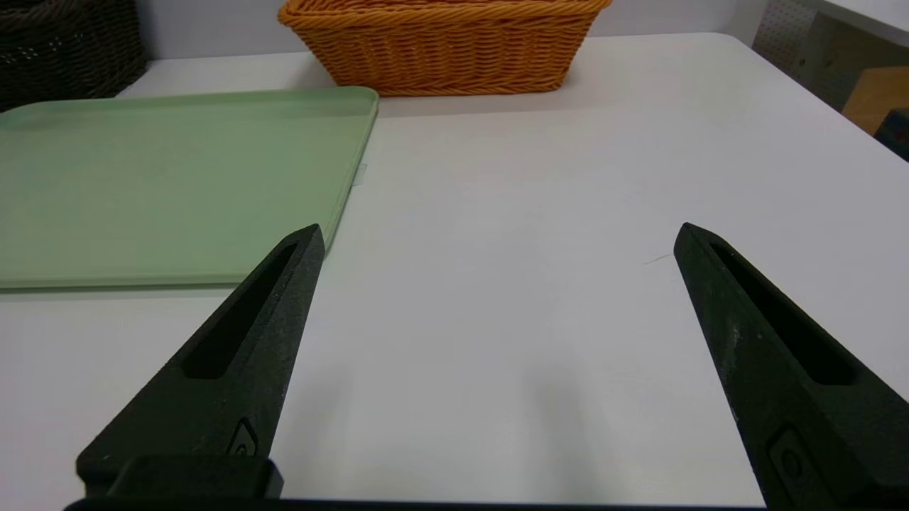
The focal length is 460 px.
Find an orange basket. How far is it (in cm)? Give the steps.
Location: (402, 47)
Edge pixels: (309, 47), (578, 47)
Size in the image = 578 - 309 = 269 px
Real size: about 24.2 cm
Depth = focal length * real size / size in the image = 460 * 24.2 / 269 = 41.4 cm
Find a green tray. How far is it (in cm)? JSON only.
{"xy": [159, 187], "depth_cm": 35.0}
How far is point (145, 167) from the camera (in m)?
0.373
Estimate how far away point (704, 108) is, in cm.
39.9
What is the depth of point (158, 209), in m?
0.328
